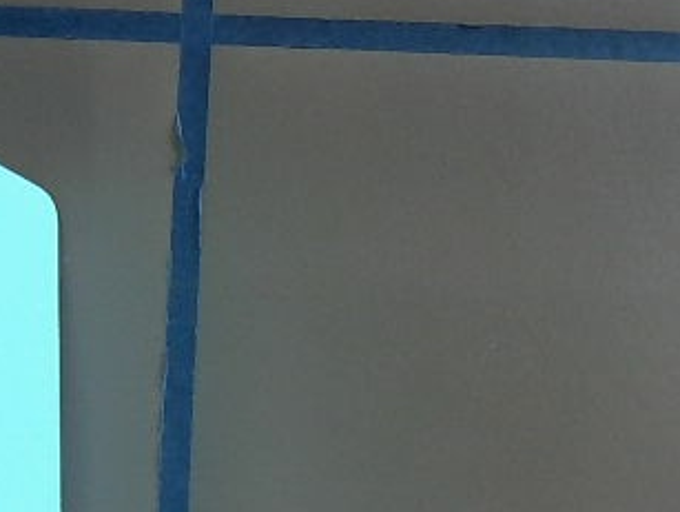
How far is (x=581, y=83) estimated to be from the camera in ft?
1.105

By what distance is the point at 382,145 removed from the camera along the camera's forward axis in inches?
13.40

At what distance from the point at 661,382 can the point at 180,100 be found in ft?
0.606

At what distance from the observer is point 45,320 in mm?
329

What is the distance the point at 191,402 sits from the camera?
0.342 metres

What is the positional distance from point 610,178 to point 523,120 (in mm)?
35

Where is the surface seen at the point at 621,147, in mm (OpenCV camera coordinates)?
(94, -36, 336)

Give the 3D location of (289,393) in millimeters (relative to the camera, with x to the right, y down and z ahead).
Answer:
(-17, 45, 340)

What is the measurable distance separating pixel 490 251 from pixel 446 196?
0.024 metres

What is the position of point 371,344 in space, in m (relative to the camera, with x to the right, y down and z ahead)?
(0.010, 0.029, 0.339)

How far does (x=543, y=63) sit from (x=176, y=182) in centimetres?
12.9

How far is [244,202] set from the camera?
0.343m

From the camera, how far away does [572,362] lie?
0.335 m

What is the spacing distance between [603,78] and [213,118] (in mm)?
131

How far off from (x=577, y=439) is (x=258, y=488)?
106 millimetres

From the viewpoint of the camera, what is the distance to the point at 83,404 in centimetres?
34.3

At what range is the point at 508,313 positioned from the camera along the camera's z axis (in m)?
0.337

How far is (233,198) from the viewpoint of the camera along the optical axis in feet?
1.125
